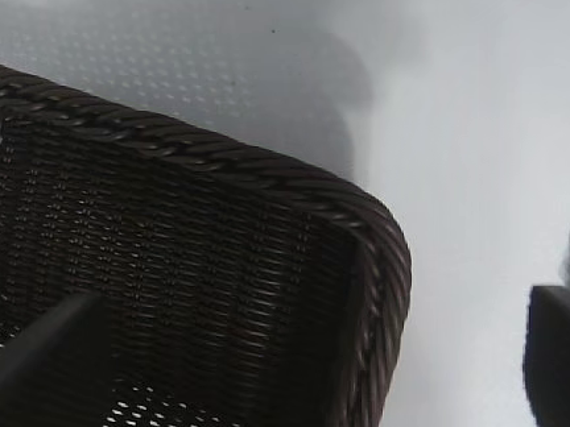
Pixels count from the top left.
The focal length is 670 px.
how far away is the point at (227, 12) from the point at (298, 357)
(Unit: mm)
about 181 millimeters
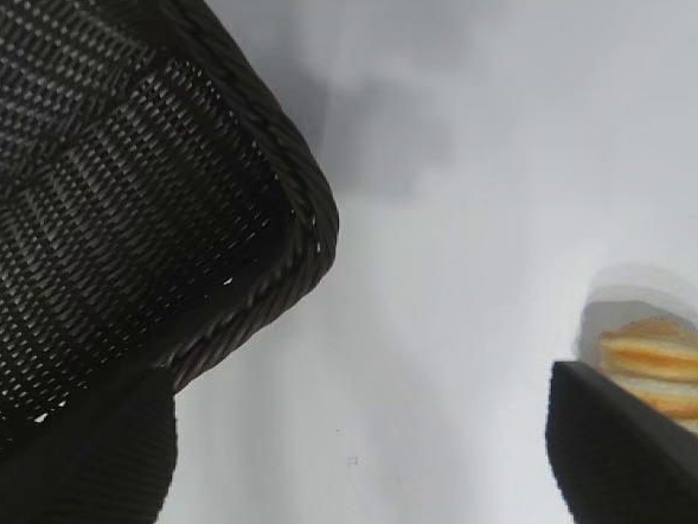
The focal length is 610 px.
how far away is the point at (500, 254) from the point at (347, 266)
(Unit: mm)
about 83 millimeters
